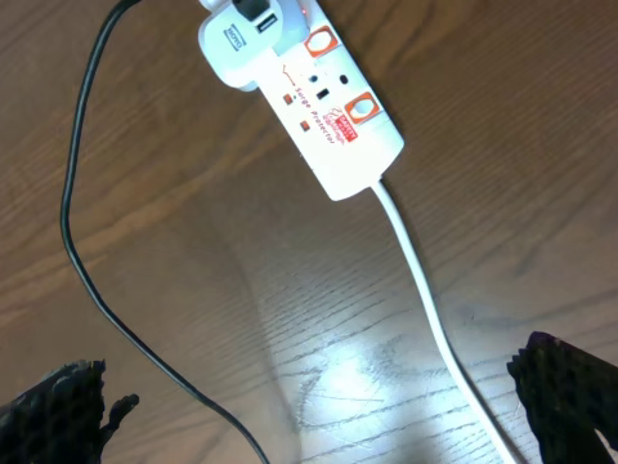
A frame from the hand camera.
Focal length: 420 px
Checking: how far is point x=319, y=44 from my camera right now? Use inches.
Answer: 11
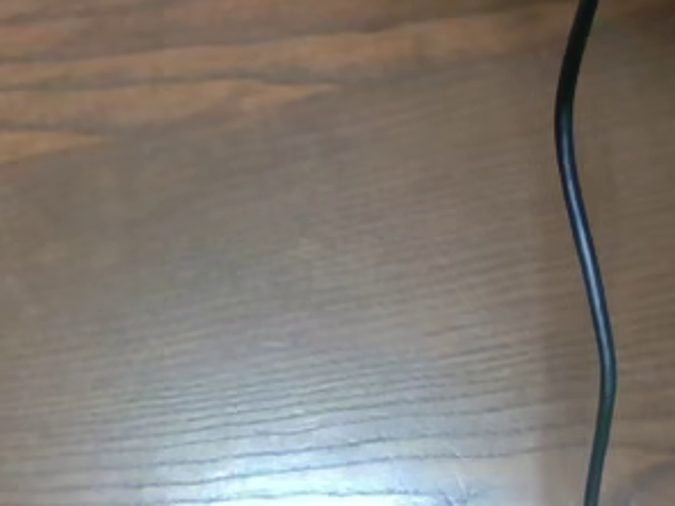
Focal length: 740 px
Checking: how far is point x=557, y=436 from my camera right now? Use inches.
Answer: 12
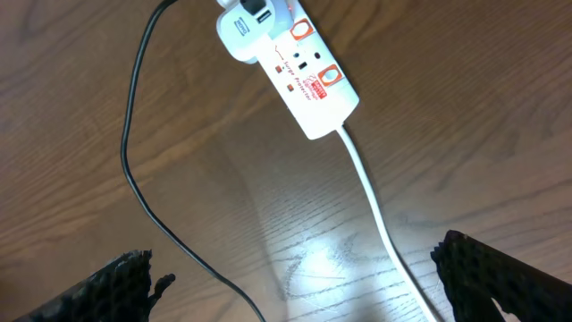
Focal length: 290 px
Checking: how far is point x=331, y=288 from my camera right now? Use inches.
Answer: 14
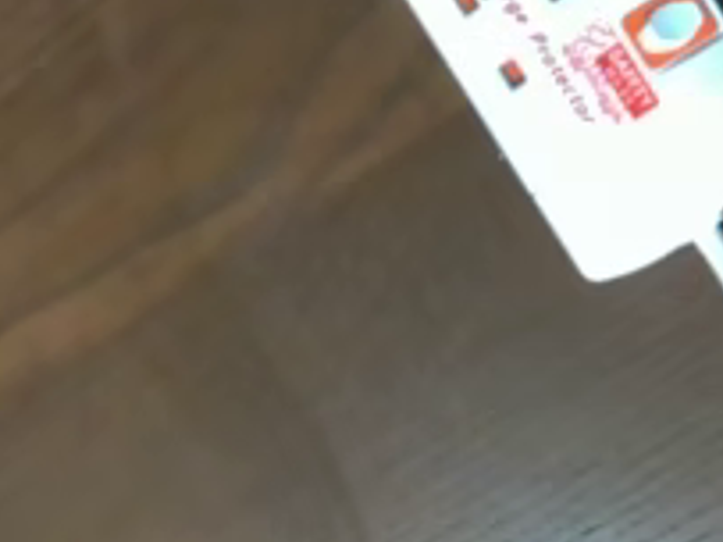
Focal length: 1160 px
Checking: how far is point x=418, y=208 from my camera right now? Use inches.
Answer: 13
